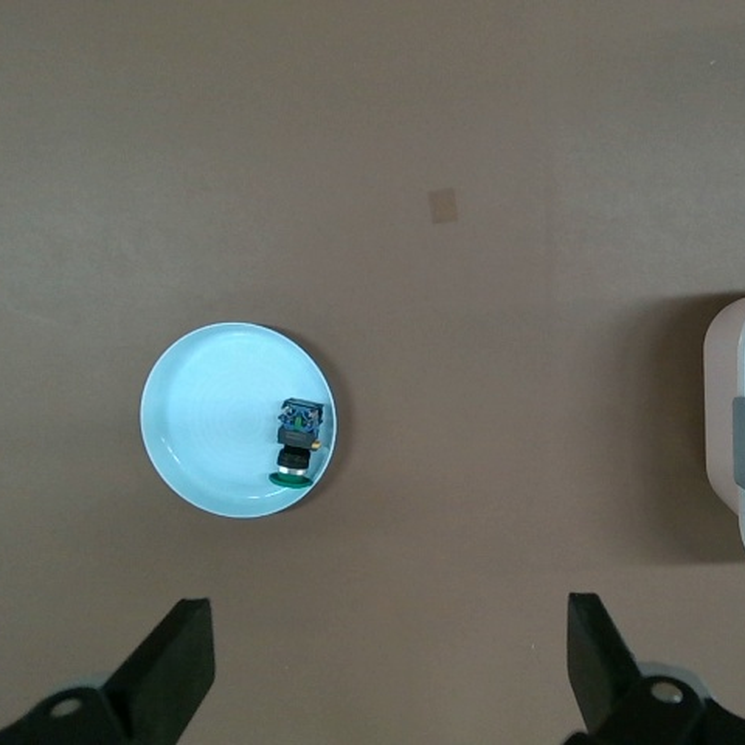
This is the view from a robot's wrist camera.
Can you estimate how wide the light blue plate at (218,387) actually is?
181 millimeters
